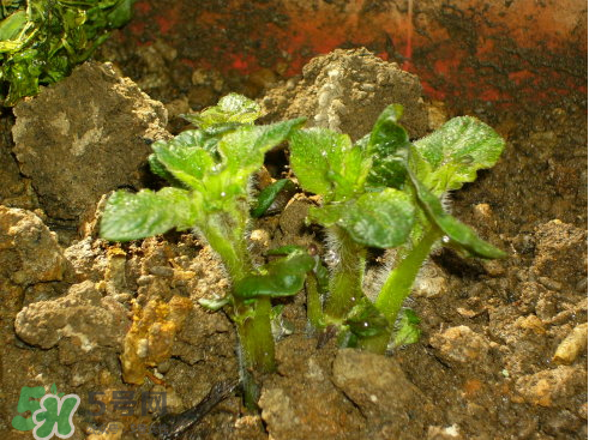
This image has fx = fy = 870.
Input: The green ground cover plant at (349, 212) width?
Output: 10.4 cm
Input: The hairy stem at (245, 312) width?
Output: 1.0 cm
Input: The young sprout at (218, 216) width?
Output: 5.9 cm
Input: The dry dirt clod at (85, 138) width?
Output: 5.0 cm
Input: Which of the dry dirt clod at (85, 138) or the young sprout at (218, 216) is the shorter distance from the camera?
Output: the young sprout
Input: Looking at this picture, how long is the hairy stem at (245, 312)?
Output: 5.3 cm
